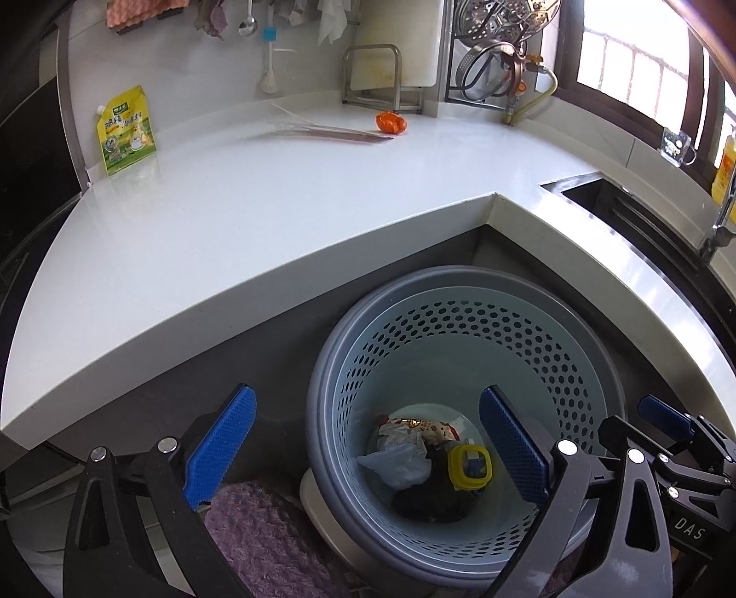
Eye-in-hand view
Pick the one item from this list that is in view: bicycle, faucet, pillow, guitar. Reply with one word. Faucet
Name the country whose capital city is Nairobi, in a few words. Kenya, in East Africa
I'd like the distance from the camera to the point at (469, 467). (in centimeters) 33.3
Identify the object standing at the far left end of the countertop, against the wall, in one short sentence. It is a yellow and green packaged pouch.
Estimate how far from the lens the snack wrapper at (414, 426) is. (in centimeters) 38.4
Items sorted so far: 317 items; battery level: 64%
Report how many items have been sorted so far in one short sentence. So far, 317 items have been sorted.
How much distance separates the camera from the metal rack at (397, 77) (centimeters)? 43.1
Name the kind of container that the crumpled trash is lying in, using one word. Bin
